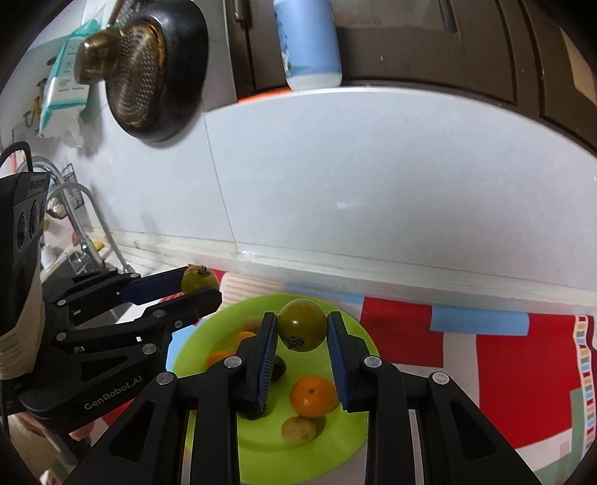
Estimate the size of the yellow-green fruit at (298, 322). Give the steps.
Real size ≈ 2.5 cm
Edges: (285, 306), (318, 345)
Size in the image = sqrt((318 - 285)^2 + (345 - 306)^2) = 51 px
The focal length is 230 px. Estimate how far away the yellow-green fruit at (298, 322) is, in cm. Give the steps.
Depth = focal length * real size / size in the image = 230 * 2.5 / 51 = 11.3 cm
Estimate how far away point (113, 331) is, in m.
0.080
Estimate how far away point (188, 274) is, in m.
0.147
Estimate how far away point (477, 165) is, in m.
0.152
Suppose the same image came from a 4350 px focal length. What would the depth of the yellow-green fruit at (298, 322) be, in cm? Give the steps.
Depth = focal length * real size / size in the image = 4350 * 2.5 / 51 = 213.2 cm
